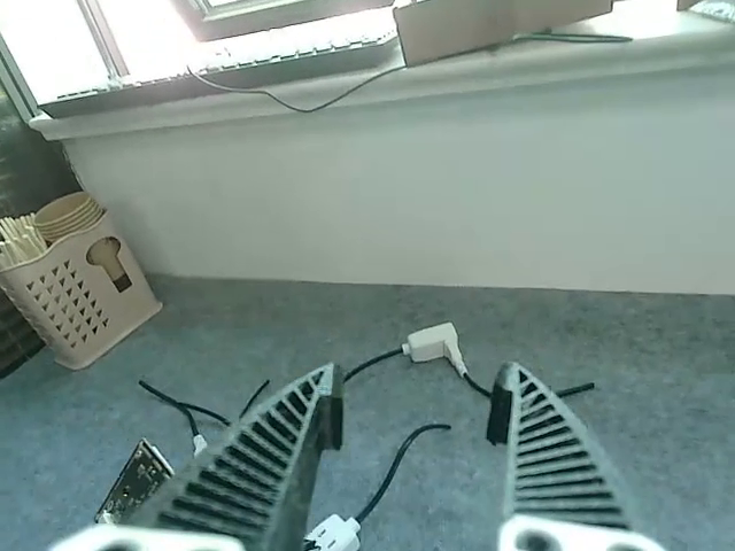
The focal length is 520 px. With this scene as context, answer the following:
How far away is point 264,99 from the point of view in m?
0.569

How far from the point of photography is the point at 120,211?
77.5cm

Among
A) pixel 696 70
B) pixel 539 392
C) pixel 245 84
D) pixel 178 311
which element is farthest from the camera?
pixel 178 311

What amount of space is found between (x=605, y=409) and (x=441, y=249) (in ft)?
0.848

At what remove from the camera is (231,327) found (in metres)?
0.630

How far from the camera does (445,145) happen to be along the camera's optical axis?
0.532 m

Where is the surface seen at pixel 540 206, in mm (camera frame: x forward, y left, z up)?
(536, -165, 72)

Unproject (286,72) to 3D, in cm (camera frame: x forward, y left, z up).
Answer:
(53.5, 9.7, 20.9)

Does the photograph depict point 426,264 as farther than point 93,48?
No

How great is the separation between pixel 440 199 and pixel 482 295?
0.390 feet

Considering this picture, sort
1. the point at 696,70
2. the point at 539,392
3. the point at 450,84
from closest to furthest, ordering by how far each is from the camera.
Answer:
1. the point at 539,392
2. the point at 696,70
3. the point at 450,84

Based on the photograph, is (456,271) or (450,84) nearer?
(450,84)

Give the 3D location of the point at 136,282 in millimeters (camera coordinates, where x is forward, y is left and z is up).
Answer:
(690, 324, -9)

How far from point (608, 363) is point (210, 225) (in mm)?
533

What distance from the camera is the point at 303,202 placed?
64.4 centimetres

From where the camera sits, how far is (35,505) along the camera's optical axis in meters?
0.464

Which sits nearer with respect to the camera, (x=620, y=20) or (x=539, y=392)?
(x=539, y=392)

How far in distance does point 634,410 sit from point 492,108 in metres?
0.293

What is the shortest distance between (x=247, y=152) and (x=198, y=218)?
0.503ft

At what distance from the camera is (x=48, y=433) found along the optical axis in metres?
0.539

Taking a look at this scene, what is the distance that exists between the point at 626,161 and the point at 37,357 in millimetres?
717

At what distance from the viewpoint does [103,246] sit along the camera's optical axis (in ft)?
2.115

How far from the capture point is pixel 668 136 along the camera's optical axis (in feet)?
1.477
